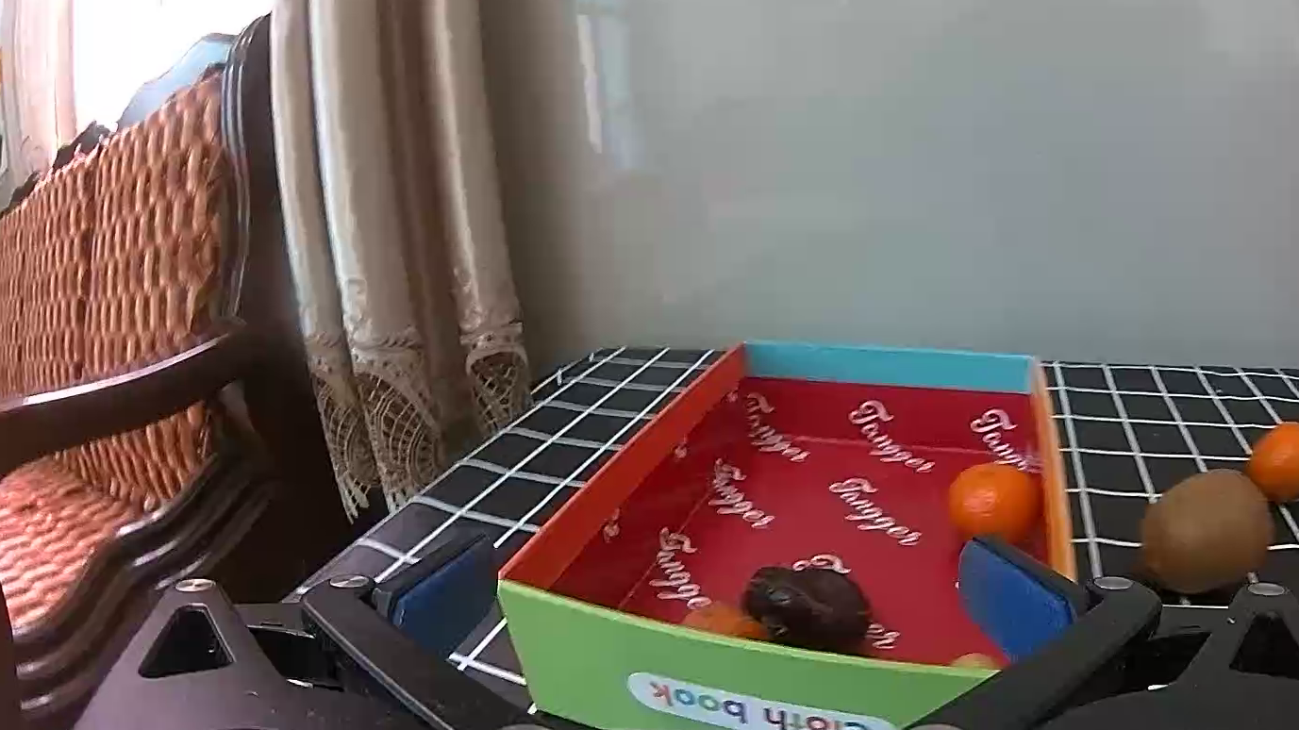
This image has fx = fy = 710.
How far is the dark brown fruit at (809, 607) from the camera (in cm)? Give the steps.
Real size ≈ 4.4 cm
Edges: (742, 601), (871, 613)
Apparent size = √((871 - 742)² + (613 - 601)²) = 130 px
Depth = focal length · real size / apparent size = 710 · 4.4 / 130 = 24.0 cm
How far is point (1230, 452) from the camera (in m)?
0.35
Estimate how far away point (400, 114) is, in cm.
55.0
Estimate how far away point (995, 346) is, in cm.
55.7
